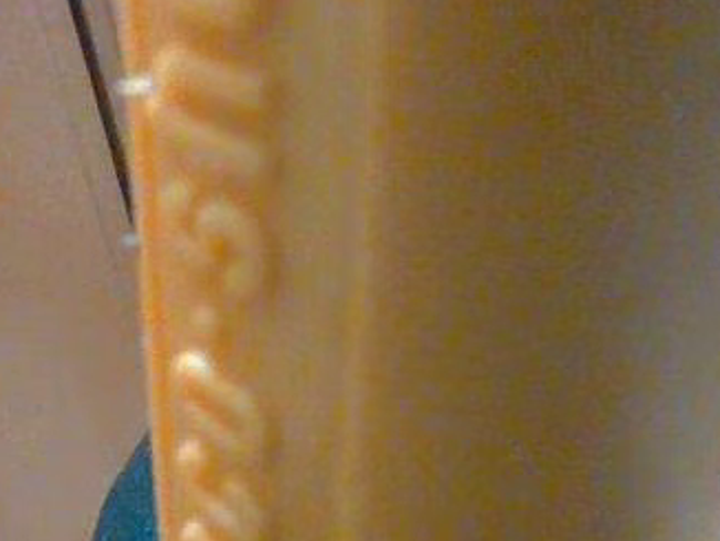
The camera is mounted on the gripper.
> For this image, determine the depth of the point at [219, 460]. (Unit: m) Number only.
0.060
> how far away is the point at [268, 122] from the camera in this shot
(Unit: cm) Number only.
4.9
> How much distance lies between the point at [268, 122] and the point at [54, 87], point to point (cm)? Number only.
34.8
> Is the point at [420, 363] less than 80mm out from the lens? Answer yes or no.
Yes
